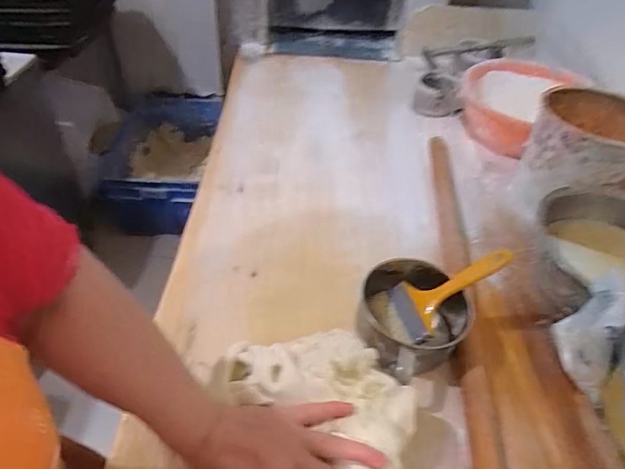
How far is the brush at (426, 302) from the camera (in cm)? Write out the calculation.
Edge pixels: (400, 341), (498, 250)
Actual size across the line of sight ≈ 17.1 cm
Size in the image = √((498 − 400)² + (341 − 250)²) = 134 px
Focal length ≈ 430 px
Distance = focal length × actual size ÷ size in the image = 430 × 17.1 ÷ 134 = 54.9 cm
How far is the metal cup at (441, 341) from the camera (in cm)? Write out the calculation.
Edge pixels: (406, 258), (406, 383)
Actual size across the line of sight ≈ 16.2 cm
Size in the image = 383 − 258 = 125 px
Distance = focal length × actual size ÷ size in the image = 430 × 16.2 ÷ 125 = 55.7 cm
